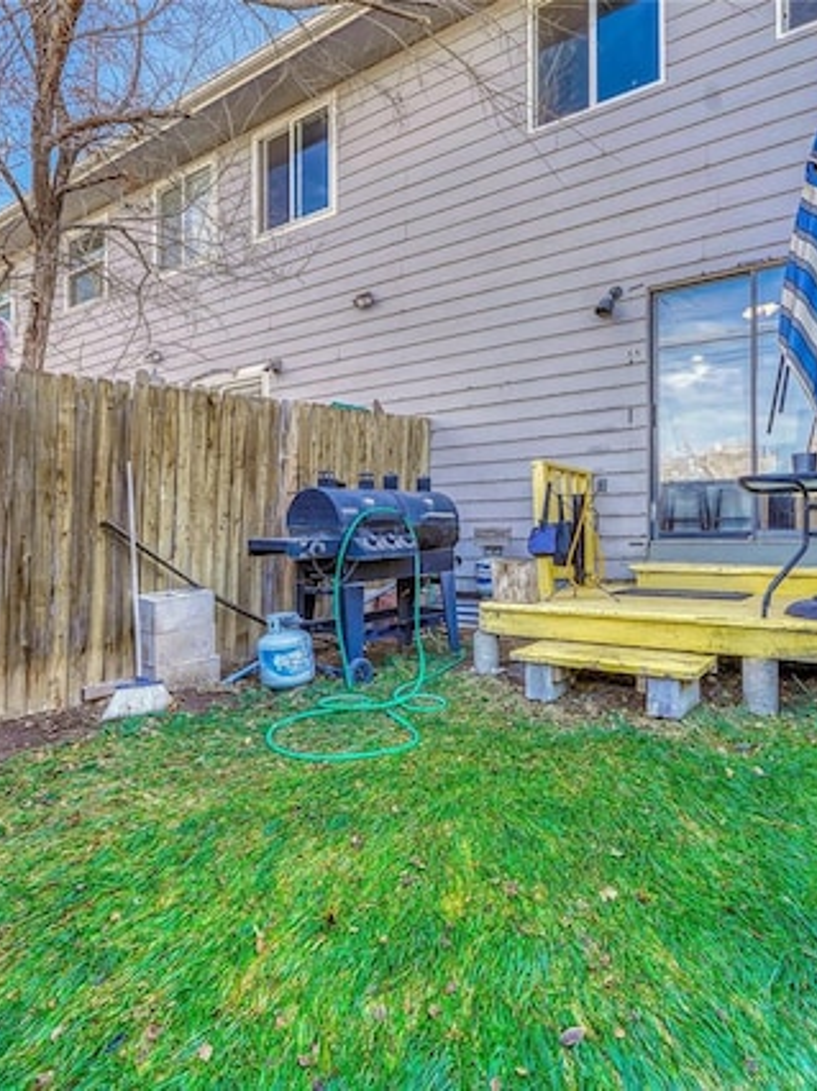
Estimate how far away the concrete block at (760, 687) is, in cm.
334.4
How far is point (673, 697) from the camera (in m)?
3.352
